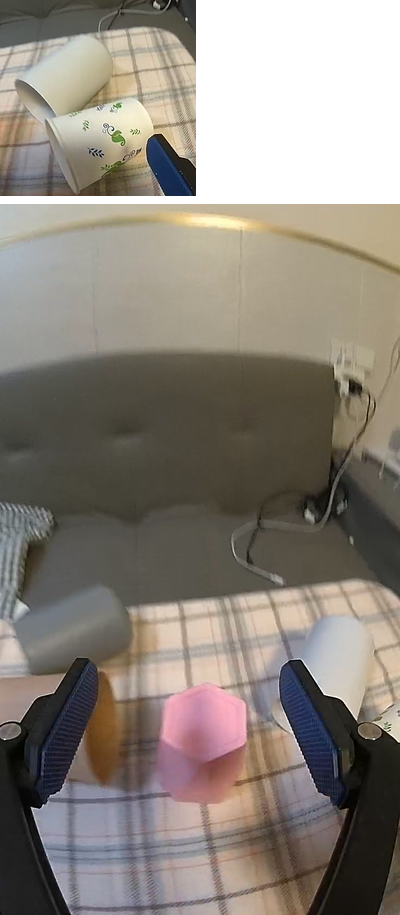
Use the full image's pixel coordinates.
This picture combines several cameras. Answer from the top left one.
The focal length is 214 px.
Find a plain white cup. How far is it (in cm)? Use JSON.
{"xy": [66, 82], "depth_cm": 20.8}
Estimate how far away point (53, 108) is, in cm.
19.6
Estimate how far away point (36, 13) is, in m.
0.922
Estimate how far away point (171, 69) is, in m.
0.276
